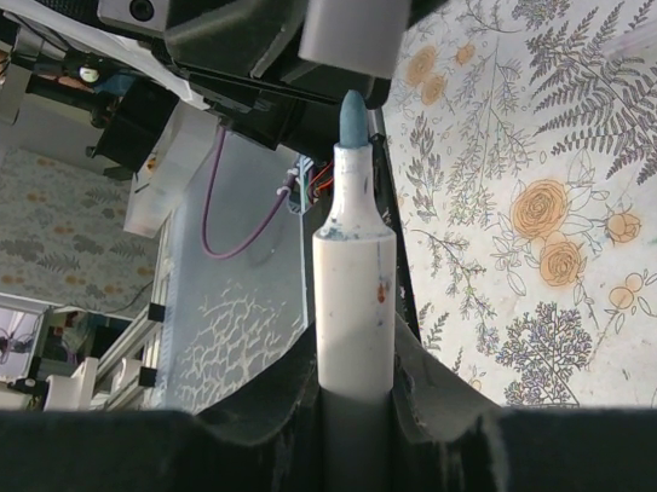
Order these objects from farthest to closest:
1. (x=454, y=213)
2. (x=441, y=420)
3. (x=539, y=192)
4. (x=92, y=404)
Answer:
(x=92, y=404) > (x=454, y=213) > (x=539, y=192) > (x=441, y=420)

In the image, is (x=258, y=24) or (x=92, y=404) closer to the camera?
(x=258, y=24)

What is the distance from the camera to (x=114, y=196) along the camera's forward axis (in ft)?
8.24

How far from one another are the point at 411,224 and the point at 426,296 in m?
0.07

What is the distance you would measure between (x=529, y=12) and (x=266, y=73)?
0.32 m

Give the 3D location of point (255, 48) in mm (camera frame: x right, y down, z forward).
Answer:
(-15, -41, 110)

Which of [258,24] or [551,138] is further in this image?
[551,138]

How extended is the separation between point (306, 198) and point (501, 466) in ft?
1.78

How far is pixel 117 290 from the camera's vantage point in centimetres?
228.8

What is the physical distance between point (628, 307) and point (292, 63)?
0.22m

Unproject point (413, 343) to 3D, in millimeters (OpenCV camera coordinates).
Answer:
(18, 21, 109)

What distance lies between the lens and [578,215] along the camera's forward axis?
29.5 centimetres

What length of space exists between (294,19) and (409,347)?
0.07 metres

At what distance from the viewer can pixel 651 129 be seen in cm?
27.3

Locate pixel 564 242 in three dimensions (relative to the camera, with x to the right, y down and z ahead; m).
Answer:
(0.138, -0.002, 0.297)

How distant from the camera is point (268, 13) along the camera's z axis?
88 mm

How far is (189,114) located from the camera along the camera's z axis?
0.87m

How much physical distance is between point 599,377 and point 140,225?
36.82 inches

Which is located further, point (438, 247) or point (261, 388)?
point (438, 247)

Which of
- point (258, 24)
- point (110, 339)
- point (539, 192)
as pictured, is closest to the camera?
point (258, 24)

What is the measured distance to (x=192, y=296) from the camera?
2.499 feet

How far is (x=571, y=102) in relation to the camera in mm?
324

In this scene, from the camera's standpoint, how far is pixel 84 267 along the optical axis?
89.08 inches
